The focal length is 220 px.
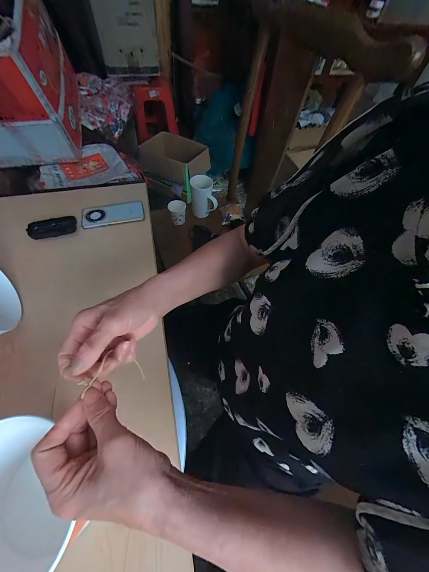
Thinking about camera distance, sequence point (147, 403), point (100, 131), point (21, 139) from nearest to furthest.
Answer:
1. point (147, 403)
2. point (21, 139)
3. point (100, 131)

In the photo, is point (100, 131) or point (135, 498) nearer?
point (135, 498)

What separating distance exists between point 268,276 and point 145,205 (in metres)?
0.541

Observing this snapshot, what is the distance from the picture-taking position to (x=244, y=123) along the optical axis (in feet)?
2.671

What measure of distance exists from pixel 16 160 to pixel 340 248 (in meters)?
1.318

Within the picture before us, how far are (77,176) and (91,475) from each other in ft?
3.767

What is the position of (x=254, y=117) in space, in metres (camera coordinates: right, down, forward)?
(0.149, -0.633, 0.843)

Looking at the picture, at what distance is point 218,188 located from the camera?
6.049 feet

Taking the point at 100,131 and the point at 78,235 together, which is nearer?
the point at 78,235

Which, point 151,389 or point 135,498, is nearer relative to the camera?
point 135,498

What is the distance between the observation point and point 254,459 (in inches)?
16.40

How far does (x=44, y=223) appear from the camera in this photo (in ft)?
1.896

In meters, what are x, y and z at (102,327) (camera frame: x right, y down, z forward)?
(-0.124, 0.046, 0.248)

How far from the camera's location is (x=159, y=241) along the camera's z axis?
884mm

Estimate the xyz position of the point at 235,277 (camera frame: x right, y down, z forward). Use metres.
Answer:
(0.038, -0.015, 0.404)

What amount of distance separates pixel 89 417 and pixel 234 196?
40.06 inches

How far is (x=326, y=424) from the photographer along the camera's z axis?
190 mm

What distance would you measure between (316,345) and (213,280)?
20.2 cm

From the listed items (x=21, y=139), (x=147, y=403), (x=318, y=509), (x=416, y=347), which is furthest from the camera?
(x=21, y=139)

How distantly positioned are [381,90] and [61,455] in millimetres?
758

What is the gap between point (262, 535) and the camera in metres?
0.197

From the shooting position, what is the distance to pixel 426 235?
157 mm

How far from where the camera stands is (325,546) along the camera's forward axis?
0.205m
